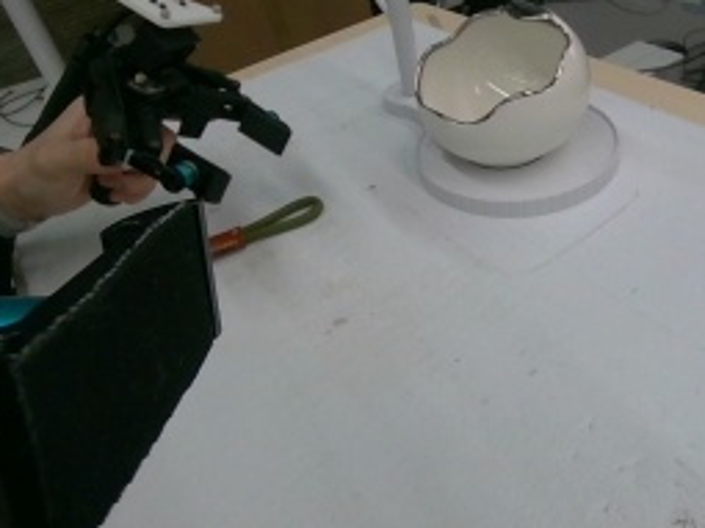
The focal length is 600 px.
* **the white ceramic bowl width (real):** 122 millimetres
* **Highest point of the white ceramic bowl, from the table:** 105 millimetres
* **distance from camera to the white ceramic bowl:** 501 millimetres
